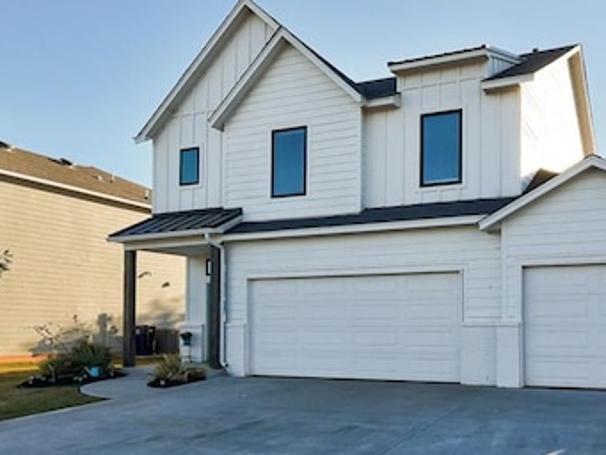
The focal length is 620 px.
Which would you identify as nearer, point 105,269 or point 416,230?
point 416,230

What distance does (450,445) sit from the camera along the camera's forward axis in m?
6.86

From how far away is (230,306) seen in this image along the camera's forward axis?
592 inches

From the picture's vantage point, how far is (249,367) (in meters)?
14.6

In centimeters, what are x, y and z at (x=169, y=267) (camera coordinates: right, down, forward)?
(-526, 162, 2570)

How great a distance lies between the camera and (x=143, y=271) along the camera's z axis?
24460 mm

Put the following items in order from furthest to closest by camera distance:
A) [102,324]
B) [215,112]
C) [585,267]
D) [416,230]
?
[102,324]
[215,112]
[416,230]
[585,267]

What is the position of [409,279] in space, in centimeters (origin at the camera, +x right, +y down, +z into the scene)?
(227, 111, 1290)

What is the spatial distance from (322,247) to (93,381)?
19.9ft

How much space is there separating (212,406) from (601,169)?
7868 millimetres

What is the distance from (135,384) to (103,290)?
1142 cm

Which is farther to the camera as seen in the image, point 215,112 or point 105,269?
point 105,269

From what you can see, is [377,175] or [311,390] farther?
[377,175]

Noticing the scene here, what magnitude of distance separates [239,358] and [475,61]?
8571 millimetres

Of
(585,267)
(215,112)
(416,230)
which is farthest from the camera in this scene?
(215,112)

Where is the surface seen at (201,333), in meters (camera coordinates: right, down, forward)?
(-2.64, 2.82, 16.83)

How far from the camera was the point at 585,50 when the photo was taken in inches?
671

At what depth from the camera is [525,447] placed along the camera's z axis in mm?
6599

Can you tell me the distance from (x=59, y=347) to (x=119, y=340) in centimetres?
274

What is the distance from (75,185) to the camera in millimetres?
23414

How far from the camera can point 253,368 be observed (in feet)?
47.8

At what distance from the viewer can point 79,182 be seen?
23978 millimetres

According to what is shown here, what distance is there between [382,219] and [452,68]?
377cm
